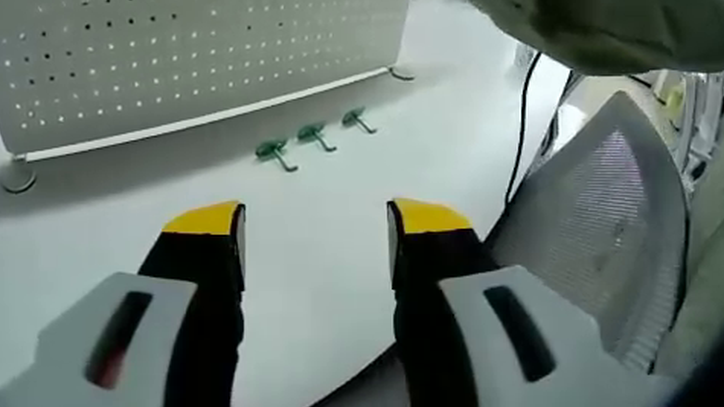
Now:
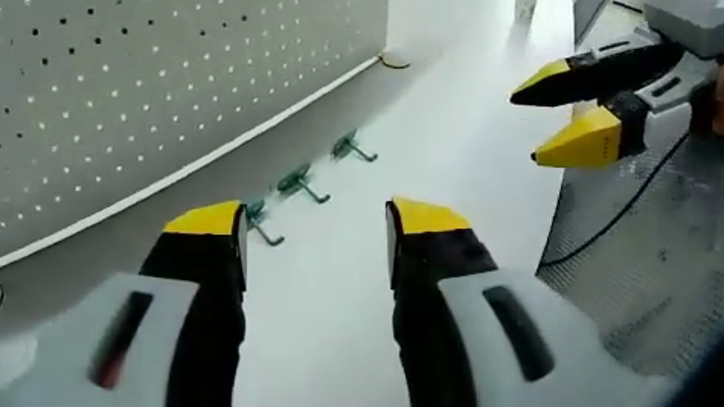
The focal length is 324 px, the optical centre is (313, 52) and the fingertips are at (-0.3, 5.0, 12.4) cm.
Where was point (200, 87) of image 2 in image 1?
[237, 52]
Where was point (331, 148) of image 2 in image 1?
[342, 117]
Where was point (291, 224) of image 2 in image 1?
[304, 163]
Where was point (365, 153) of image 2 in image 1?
[368, 127]
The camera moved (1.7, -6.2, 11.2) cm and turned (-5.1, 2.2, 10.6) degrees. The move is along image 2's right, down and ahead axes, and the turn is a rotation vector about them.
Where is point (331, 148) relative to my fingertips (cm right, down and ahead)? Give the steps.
In image 1: (342, 117)
Lens distortion: small
With the camera's turn undone = (342, 117) rotated by (5.1, -2.2, -10.6) degrees = (338, 82)
Disparity in y = 82 - 148 = -66 px
Pixels from centre = 82 - 52 = 30 px
Depth = (focal length * move down - pixels from centre * move ahead) / disparity = (324 * (-6.2) - 30 * 11.2) / (-66) = (-2008.8 - 336) / (-66) = -2344.8 / (-66) = 35.5 cm
Right of the camera ≈ 2.1 cm
Down from the camera ≈ 10.9 cm
Offset = (right, down, depth) - fingertips = (2.1, 10.9, 35.5) - (-0.3, 5.0, 12.4) = (2.4, 5.9, 23.1) cm
Between the fingers? no
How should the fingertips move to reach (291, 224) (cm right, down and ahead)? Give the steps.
In image 1: (304, 163)
Lens distortion: too large to triangulate
Depth by eye ≈ 26.8 cm
Right of the camera ≈ -2.0 cm
Down from the camera ≈ 15.9 cm
Offset = (right, down, depth) - fingertips = (-2.0, 15.9, 26.8) - (-0.3, 5.0, 12.4) = (-1.7, 10.9, 14.4) cm
Between the fingers? no
